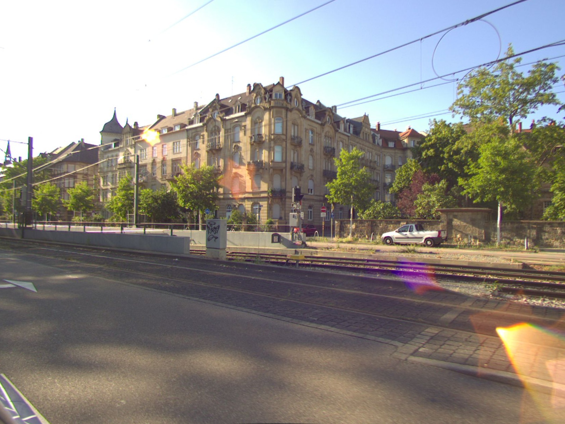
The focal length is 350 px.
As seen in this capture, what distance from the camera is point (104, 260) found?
12.6 meters

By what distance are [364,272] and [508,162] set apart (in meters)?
13.8

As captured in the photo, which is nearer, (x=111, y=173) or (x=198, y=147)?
(x=198, y=147)

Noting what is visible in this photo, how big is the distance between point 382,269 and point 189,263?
6.48m

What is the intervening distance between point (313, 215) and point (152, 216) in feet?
78.6

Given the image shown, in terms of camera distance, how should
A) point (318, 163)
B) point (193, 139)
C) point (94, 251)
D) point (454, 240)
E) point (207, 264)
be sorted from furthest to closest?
point (193, 139) → point (318, 163) → point (454, 240) → point (94, 251) → point (207, 264)

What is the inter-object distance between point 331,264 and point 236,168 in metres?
37.4

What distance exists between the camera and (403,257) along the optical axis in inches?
604

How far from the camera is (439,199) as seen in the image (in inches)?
1119

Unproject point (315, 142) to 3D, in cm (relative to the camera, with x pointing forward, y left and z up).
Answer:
(5257, -497, 1015)

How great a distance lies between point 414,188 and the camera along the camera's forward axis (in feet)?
107

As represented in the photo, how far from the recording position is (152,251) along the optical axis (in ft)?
46.8

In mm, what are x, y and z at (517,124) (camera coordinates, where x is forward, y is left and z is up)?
(23793, -15775, 5748)

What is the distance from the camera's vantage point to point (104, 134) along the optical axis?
75.5m

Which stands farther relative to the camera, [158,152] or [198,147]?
[158,152]

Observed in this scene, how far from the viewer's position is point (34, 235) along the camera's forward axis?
76.1ft

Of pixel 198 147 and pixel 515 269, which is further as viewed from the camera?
pixel 198 147

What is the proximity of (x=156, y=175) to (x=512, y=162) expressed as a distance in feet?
181

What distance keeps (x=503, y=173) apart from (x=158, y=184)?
5386 cm

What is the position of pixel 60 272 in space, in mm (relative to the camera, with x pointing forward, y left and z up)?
(9461, 5993, -1585)

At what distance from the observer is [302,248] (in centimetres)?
1911

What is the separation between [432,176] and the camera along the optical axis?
32920 millimetres

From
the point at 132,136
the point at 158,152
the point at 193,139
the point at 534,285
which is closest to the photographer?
the point at 534,285
